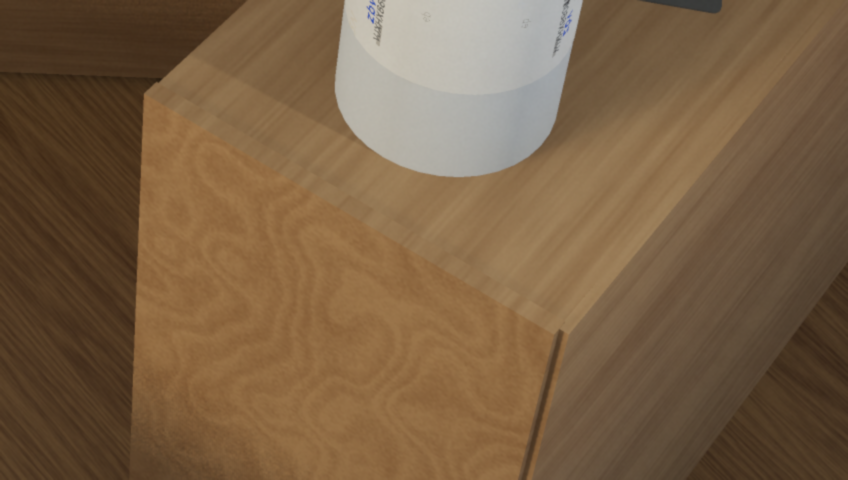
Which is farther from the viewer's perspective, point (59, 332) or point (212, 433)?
point (59, 332)

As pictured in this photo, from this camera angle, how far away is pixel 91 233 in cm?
119.6

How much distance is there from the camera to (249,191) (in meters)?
0.835

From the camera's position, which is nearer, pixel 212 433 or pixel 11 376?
pixel 212 433

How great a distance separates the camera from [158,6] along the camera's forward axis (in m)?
1.221

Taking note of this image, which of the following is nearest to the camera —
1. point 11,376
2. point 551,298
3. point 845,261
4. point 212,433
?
point 551,298

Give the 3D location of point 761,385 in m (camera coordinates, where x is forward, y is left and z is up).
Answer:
(1.182, -0.159, -0.068)

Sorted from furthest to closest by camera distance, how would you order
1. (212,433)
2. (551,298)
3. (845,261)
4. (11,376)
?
(845,261) > (11,376) > (212,433) > (551,298)

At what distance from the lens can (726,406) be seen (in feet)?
3.733

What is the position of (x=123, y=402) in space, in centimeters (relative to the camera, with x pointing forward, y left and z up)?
(113.5, 13.6, -7.3)

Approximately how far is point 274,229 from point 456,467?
106mm

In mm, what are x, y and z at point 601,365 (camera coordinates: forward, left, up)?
(857, -61, -43)

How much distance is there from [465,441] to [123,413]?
12.39 inches

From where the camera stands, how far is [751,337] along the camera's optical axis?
43.32 inches

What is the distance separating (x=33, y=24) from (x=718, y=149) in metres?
0.482

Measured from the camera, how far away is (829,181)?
3.511 ft

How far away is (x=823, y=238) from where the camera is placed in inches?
44.66

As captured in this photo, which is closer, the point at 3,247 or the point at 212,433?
the point at 212,433

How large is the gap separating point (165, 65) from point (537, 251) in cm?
48.1

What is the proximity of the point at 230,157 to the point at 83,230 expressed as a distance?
0.381 meters

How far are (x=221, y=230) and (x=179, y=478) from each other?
0.161 metres

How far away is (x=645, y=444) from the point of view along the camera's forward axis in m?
1.007

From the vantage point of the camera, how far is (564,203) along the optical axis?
82.5 cm
